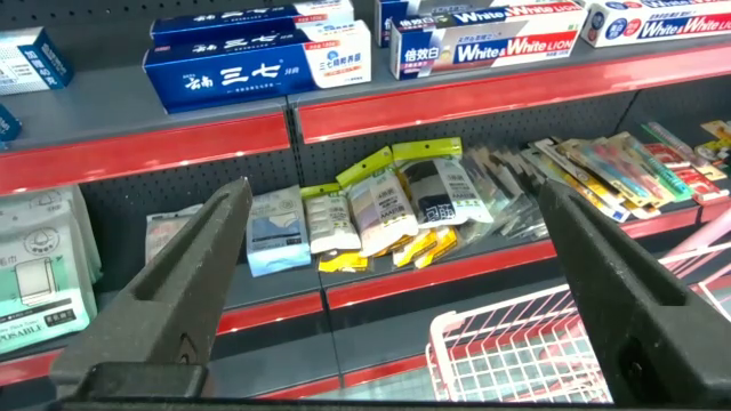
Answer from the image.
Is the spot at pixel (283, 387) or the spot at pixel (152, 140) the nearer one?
The spot at pixel (152, 140).
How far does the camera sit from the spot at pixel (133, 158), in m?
Roughly 0.397 meters.
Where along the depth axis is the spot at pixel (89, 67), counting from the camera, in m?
Roughly 0.470 meters.
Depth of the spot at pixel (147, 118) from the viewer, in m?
Roughly 0.398 meters.
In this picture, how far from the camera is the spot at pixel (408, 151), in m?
Roughly 0.820 meters.
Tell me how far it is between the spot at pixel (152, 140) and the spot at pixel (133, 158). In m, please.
Roughly 0.029 meters.
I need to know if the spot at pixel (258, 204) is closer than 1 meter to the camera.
Yep.
